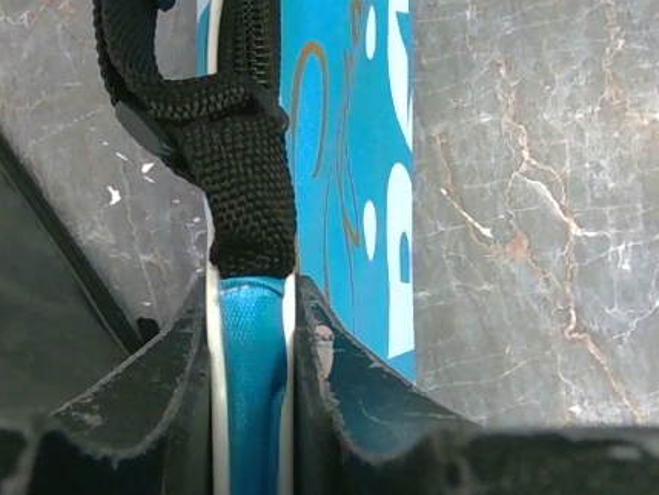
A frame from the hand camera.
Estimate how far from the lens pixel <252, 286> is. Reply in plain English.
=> 0.100m.
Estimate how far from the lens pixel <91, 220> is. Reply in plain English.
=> 0.365m.
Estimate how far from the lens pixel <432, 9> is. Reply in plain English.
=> 0.340m.
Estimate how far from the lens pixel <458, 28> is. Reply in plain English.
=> 0.337m.
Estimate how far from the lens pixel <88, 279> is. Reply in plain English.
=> 0.349m.
